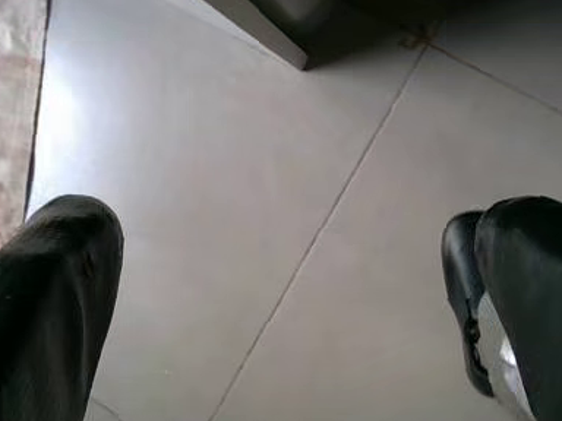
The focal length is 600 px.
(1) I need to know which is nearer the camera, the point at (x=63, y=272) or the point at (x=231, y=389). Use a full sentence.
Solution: Comparing the point at (x=63, y=272) with the point at (x=231, y=389), the nearer to the camera is the point at (x=63, y=272).
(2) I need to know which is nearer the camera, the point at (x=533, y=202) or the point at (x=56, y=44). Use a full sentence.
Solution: Comparing the point at (x=533, y=202) with the point at (x=56, y=44), the nearer to the camera is the point at (x=533, y=202).
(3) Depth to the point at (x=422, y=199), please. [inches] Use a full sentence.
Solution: In camera coordinates, the point at (x=422, y=199) has a depth of 25.2 inches.
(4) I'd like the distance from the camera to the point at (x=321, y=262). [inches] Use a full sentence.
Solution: Seen from the camera, the point at (x=321, y=262) lies at a depth of 26.6 inches.
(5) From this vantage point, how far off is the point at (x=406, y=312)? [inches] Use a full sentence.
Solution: The point at (x=406, y=312) appears at a camera distance of 26.1 inches.
